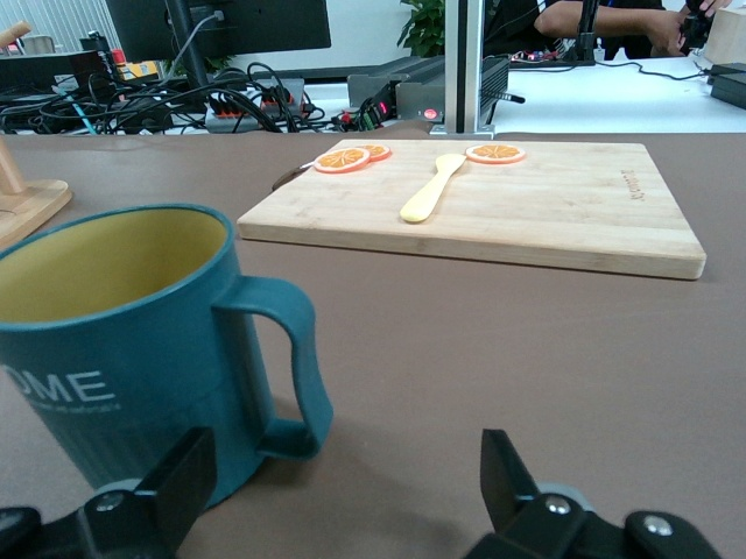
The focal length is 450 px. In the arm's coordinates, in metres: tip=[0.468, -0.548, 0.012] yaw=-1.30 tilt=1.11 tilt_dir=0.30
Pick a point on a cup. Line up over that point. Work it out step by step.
Cup: at (117, 338)
Going straight down, the gripper lands at: (354, 490)
Offset right in the image ≈ -0.055 m
Offset up in the image ≈ -0.011 m, ignoring height (the point only appears above the landing spot because of the viewpoint)
Image right, in the arm's axes = (cos(yaw), sin(yaw)) = (cos(-1.30), sin(-1.30)) = (0.267, -0.964)
Image up, in the arm's axes = (-sin(yaw), cos(yaw)) = (0.964, 0.267)
Move = offset right × image right + offset up × image up = -0.055 × (0.267, -0.964) + (-0.011) × (0.964, 0.267) = (-0.025, 0.050) m
New position = tip + move = (0.468, -0.548) + (-0.025, 0.050) = (0.443, -0.498) m
Distance to move = √((-0.025)² + 0.050²) = 0.056 m
Lined up already (within 0.02 m)? 0.056 ≥ 0.02, so no
